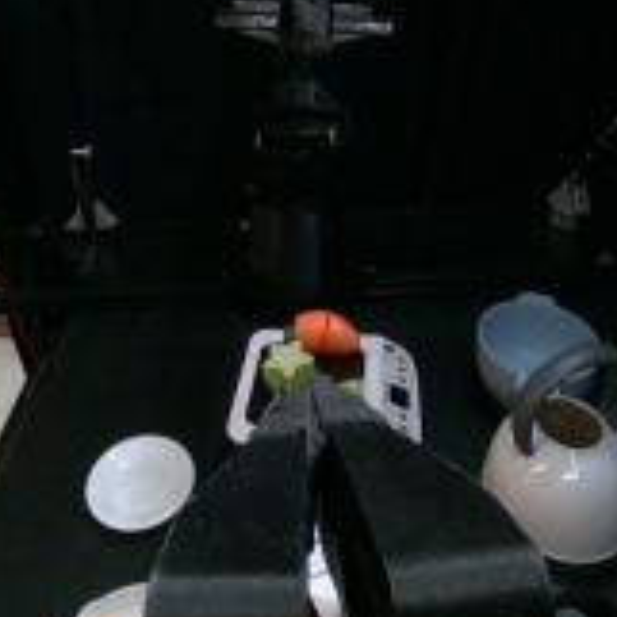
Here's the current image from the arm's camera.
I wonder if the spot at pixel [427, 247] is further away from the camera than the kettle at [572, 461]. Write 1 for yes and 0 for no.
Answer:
1
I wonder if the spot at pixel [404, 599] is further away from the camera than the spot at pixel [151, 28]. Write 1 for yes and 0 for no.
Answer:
0
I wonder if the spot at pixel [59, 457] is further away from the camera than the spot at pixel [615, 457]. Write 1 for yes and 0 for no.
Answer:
1
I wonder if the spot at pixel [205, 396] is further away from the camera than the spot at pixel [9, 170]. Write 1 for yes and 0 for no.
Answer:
0
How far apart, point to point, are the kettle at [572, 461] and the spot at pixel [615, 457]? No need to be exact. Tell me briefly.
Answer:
4 cm
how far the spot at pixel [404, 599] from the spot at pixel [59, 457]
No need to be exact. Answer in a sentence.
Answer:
It comes to 57 cm.
